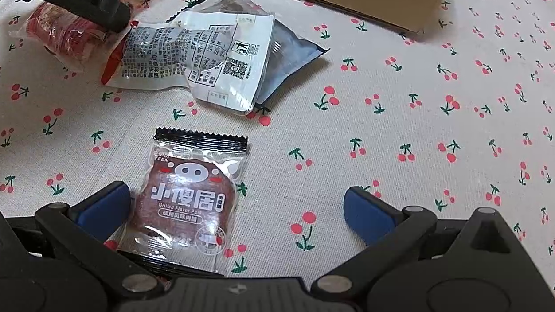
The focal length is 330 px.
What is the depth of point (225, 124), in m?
0.174
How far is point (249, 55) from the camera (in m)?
0.173
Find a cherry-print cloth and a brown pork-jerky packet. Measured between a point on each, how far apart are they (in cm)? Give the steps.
Cherry-print cloth: pixel (467, 114), depth: about 18.1 cm
Brown pork-jerky packet: pixel (181, 222), depth: about 14.5 cm
Difference in the image plane: about 18.4 cm
Depth difference = 18.1 - 14.5 = 3.6 cm
Distance = sqrt(difference in the image plane^2 + depth difference^2) = sqrt(18.4^2 + 3.6^2) = 18.7 cm
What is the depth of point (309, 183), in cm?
15.6
